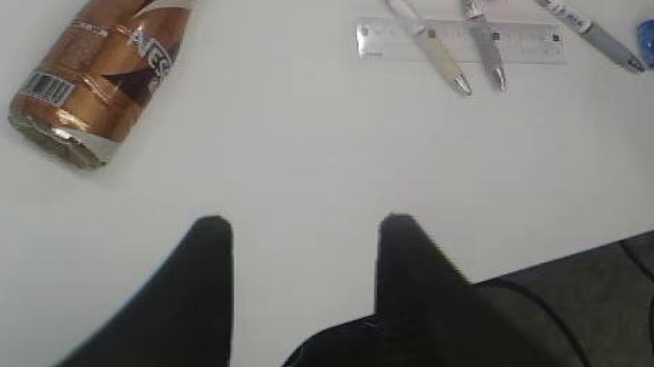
Prompt: What's the along-axis gap between the gripper tips and the ruler? Round it.
Response: 15 inches.

Prompt: Where does the ruler sit, left or right, with respect to the gripper?
Response: Right.

